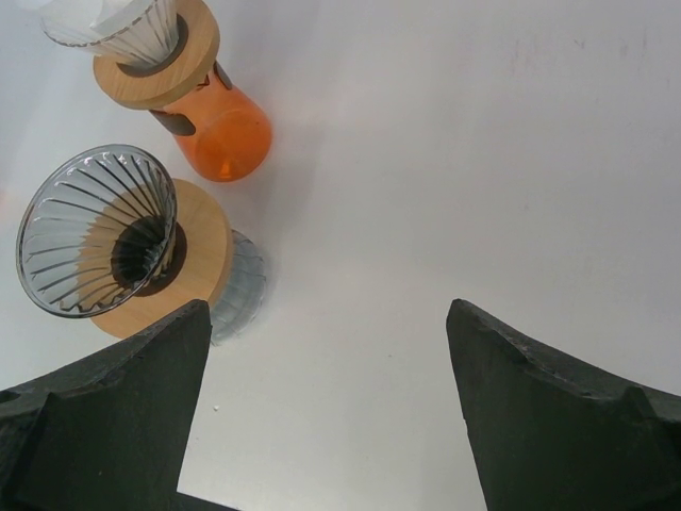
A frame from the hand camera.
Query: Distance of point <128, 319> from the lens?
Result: Looks like 0.304 m.
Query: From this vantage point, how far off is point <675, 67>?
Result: Depth: 0.388 m.
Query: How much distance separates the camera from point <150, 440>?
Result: The depth is 0.098 m.
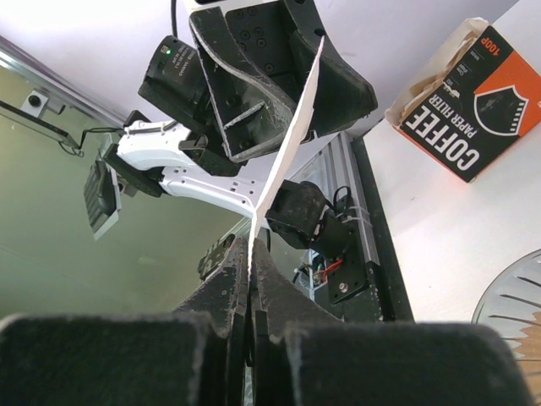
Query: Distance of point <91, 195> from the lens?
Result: Looks like 0.922 m.
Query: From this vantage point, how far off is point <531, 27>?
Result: Depth: 0.524 m.
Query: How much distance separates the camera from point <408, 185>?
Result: The depth is 0.562 m.
